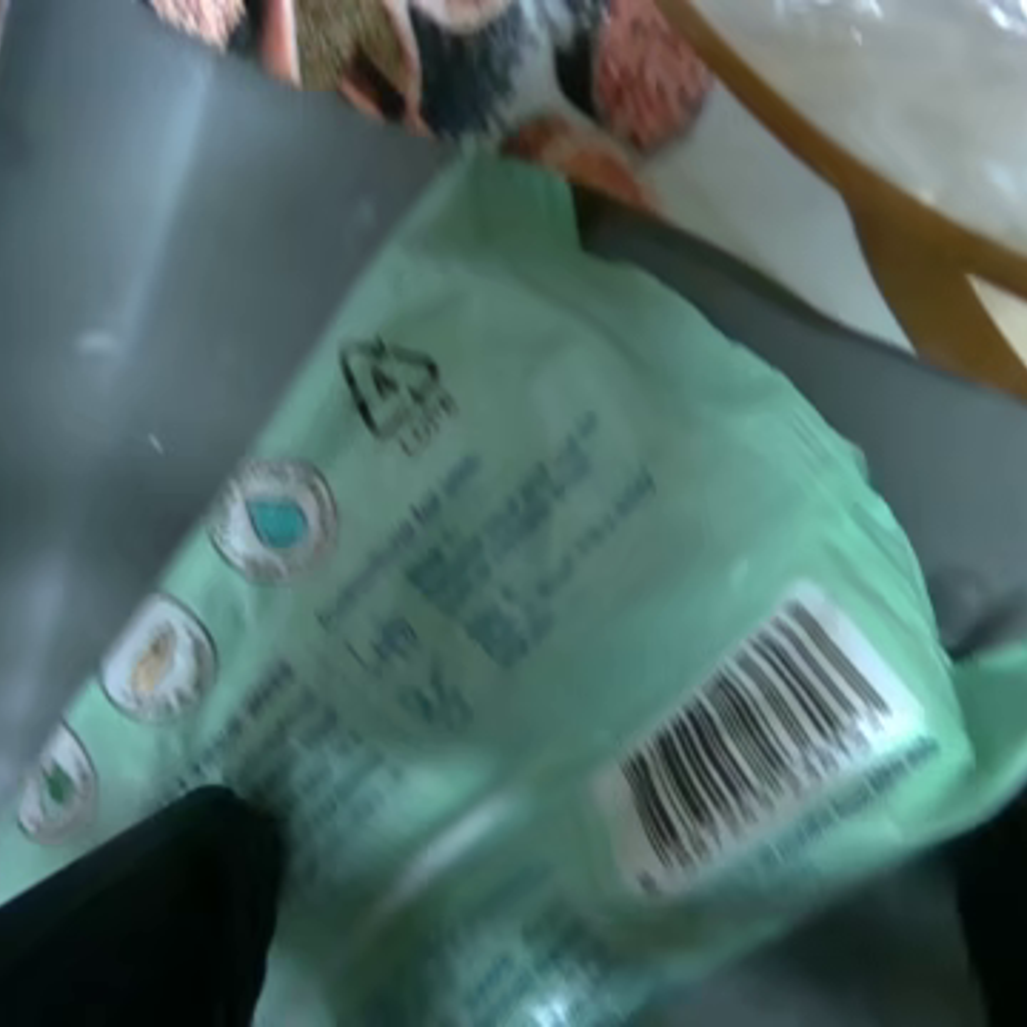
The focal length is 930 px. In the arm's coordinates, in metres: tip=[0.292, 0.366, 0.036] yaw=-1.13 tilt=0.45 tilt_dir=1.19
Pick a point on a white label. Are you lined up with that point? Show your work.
White label: pixel (803, 708)
Spot straight below the gripper: (604, 844)
Error right in the image ≈ 0.021 m
Error up in the image ≈ 0.021 m
Image right, in the arm's axes = (cos(yaw), sin(yaw)) = (cos(-1.13), sin(-1.13)) = (0.427, -0.904)
Image up, in the arm's axes = (-sin(yaw), cos(yaw)) = (0.904, 0.427)
Move = error right · image right + error up · image up = 0.021 · (0.427, -0.904) + 0.021 · (0.904, 0.427) = (0.028, -0.010) m
New position = tip + move = (0.292, 0.366) + (0.028, -0.010) = (0.320, 0.356) m
Length of the move = √(0.028² + (-0.010)²) = 0.030 m
Lined up (within 0.02 m)? 0.030 ≥ 0.02, so no
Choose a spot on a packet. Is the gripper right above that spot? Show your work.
Packet: pixel (532, 640)
Spot straight below the gripper: (604, 844)
Error right in the image ≈ -0.003 m
Error up in the image ≈ 0.024 m
Image right, in the arm's axes = (cos(yaw), sin(yaw)) = (cos(-1.13), sin(-1.13)) = (0.427, -0.904)
Image up, in the arm's axes = (-sin(yaw), cos(yaw)) = (0.904, 0.427)
Move = error right · image right + error up · image up = -0.003 · (0.427, -0.904) + 0.024 · (0.904, 0.427) = (0.020, 0.013) m
New position = tip + move = (0.292, 0.366) + (0.020, 0.013) = (0.312, 0.379) m
Length of the move = √(0.020² + 0.013²) = 0.024 m
Lined up (within 0.02 m)? 0.024 ≥ 0.02, so no
